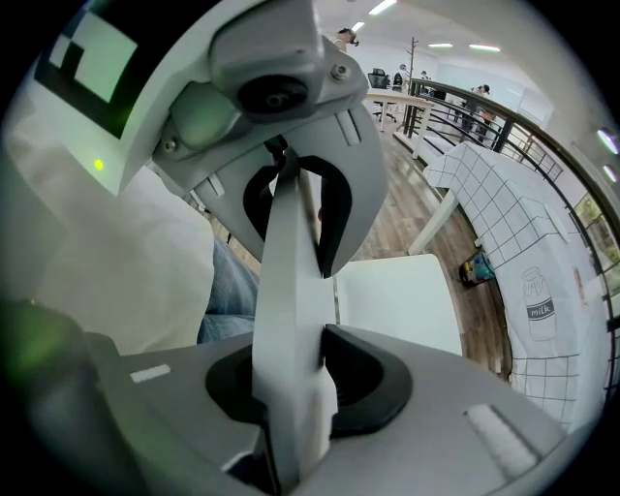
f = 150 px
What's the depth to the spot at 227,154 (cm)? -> It's roughly 5.0 centimeters from the lens.
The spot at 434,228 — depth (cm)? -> The camera is 60.9 centimeters from the spot at 434,228.
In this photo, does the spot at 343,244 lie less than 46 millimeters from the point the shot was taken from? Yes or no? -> No.
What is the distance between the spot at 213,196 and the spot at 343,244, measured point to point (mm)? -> Approximately 76 millimeters.
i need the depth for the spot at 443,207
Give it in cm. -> Depth: 51.6 centimeters.
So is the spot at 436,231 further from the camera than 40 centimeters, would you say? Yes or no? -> Yes.
